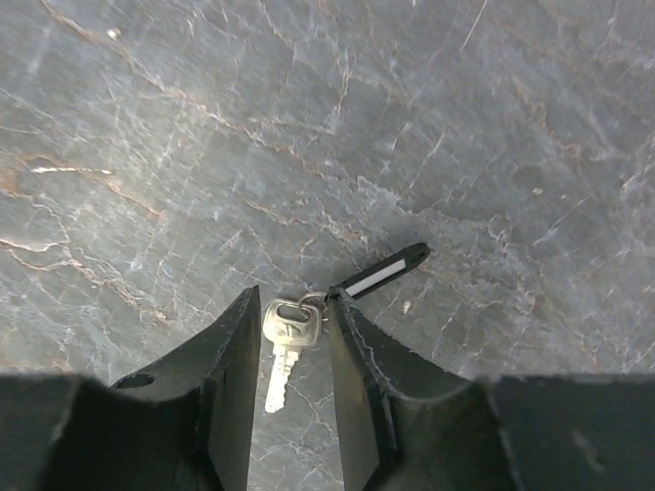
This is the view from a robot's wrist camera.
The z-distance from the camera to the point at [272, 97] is 0.182m.
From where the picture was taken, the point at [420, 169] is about 0.190m away.
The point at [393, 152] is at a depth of 0.189m.
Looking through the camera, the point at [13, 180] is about 0.179m away.
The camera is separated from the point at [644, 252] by 0.202m.
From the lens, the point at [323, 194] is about 0.189m away.
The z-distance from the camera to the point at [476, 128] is 0.190m.
